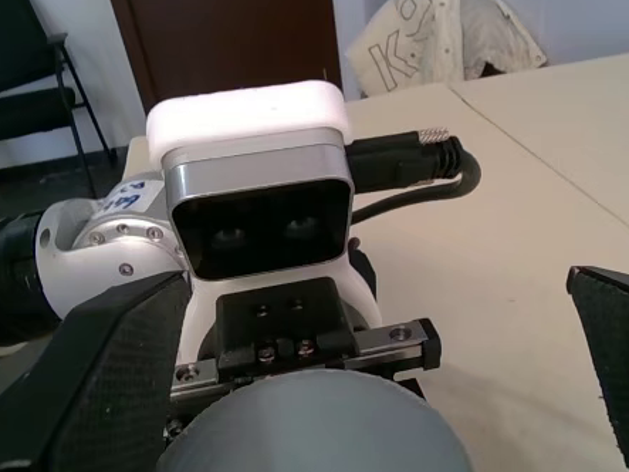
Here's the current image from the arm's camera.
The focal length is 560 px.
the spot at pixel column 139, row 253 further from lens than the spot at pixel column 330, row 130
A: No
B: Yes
B
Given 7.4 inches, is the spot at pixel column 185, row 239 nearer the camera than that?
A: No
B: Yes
B
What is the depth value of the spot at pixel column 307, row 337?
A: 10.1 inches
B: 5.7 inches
B
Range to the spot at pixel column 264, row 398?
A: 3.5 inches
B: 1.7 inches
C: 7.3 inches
A
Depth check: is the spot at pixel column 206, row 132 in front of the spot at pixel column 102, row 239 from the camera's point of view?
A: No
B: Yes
B
